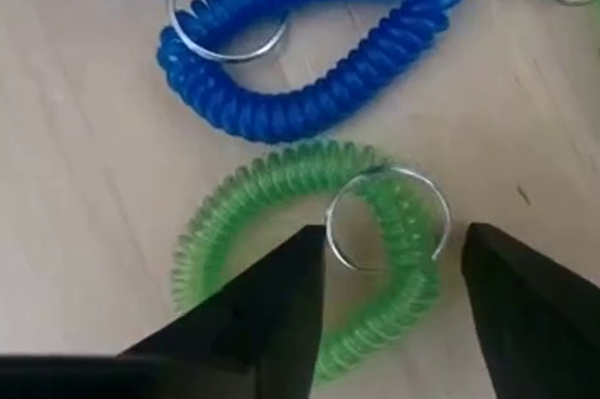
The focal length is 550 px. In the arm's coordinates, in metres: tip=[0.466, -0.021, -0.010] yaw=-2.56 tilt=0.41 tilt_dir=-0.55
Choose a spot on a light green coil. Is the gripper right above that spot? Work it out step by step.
Light green coil: pixel (310, 169)
Spot straight below the gripper: (401, 247)
Offset right in the picture ≈ -0.017 m
Offset up in the picture ≈ 0.016 m
Picture right, in the arm's axes = (cos(yaw), sin(yaw)) = (cos(-2.56), sin(-2.56)) = (-0.836, -0.549)
Picture up, in the arm's axes = (-sin(yaw), cos(yaw)) = (0.549, -0.836)
Move = offset right · picture right + offset up · picture up = -0.017 · (-0.836, -0.549) + 0.016 · (0.549, -0.836) = (0.023, -0.004) m
Goal = tip + move = (0.466, -0.021) + (0.023, -0.004) = (0.489, -0.025) m
Distance to move = √(0.023² + (-0.004)²) = 0.023 m
Lined up (within 0.02 m)? 0.023 ≥ 0.02, so no
